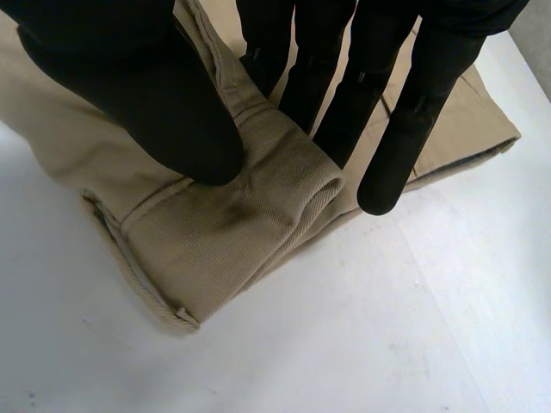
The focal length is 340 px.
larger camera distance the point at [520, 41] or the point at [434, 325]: The point at [520, 41]
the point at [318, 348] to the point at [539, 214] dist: 12.5 in
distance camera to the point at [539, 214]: 13.2 in
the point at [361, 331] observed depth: 6.3 in
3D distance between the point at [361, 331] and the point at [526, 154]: 13.8 in
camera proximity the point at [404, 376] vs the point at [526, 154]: The point at [404, 376]
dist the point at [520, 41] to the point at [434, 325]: 23.8 in
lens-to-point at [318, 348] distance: 5.7 in
